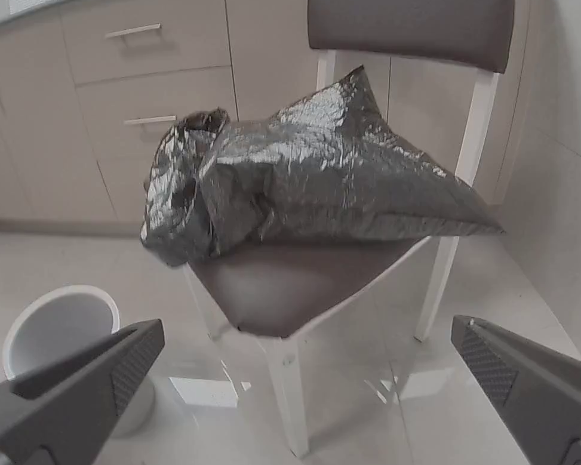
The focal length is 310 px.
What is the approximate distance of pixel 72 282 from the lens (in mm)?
893

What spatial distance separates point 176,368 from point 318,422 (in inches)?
13.35

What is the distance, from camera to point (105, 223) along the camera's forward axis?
3.204ft

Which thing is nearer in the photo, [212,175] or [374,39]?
[212,175]

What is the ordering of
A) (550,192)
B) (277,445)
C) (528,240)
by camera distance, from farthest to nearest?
(528,240) → (550,192) → (277,445)

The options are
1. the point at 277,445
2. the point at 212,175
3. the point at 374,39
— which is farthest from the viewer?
the point at 277,445

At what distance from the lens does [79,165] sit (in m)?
0.821

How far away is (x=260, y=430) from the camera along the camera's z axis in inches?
22.77

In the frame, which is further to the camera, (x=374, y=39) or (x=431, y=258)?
(x=431, y=258)

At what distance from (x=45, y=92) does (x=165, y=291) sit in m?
0.665

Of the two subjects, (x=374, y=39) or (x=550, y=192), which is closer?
(x=374, y=39)

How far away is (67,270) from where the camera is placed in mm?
929

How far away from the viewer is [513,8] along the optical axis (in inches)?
10.16

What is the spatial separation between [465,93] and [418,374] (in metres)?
0.676

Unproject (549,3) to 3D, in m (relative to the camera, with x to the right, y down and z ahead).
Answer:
(0.646, -0.529, 0.475)

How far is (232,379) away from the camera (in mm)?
670

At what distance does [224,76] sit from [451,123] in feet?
1.931

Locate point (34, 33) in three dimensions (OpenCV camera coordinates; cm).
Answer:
(-70.1, -48.6, 56.8)

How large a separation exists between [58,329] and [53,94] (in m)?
0.617

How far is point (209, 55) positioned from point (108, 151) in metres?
0.417

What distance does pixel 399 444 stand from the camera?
529 mm

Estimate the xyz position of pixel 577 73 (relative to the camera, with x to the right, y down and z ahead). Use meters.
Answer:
(0.653, -0.325, 0.469)

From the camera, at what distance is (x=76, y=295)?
54.5 centimetres
